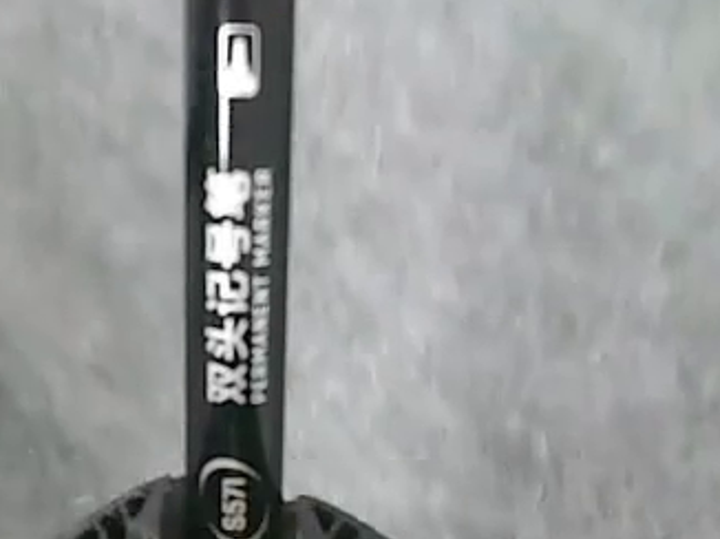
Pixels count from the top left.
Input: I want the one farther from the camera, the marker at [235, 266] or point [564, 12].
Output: Point [564, 12].
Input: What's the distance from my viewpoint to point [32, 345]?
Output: 231mm.
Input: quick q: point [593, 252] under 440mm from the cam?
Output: Yes.
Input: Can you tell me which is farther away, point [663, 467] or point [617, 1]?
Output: Point [617, 1].
